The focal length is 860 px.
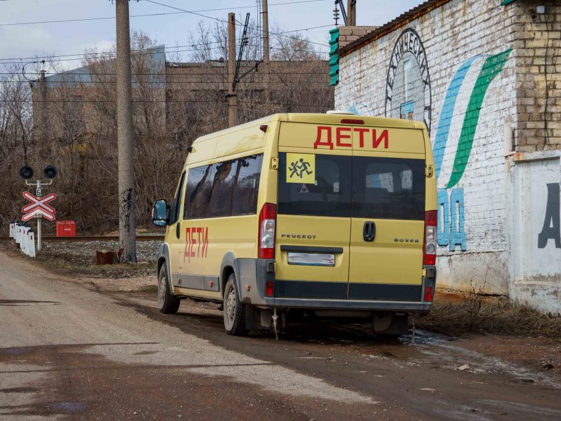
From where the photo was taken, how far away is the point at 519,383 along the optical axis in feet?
26.4

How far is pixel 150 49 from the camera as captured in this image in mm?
57172

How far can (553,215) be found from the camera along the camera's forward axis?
12.1 metres

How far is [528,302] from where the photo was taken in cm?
1247

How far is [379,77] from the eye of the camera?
67.4ft

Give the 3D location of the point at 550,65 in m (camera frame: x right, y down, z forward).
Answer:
(4.30, -2.30, 13.82)

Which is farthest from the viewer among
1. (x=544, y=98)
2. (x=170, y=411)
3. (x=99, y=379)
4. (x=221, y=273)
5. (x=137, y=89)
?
(x=137, y=89)

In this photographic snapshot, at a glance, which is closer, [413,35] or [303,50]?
[413,35]

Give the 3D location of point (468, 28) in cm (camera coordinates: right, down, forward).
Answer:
(342, -332, 1580)

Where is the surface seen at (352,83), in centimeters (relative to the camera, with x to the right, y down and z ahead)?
(185, -327, 2221)

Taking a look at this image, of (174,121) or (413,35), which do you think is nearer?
(413,35)

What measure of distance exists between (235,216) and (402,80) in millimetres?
9405

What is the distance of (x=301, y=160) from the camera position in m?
9.96

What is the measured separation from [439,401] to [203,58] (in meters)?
53.1

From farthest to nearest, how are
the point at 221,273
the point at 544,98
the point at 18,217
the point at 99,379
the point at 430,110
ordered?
the point at 18,217, the point at 430,110, the point at 544,98, the point at 221,273, the point at 99,379

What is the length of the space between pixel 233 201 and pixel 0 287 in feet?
24.6

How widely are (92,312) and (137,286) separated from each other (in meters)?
5.77

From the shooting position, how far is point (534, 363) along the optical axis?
9.12 metres

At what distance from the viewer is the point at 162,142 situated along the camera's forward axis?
4829 cm

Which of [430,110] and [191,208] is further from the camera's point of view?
[430,110]

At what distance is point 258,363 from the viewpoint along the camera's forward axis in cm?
852

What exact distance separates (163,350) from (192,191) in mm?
3830

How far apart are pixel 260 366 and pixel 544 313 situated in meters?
5.31
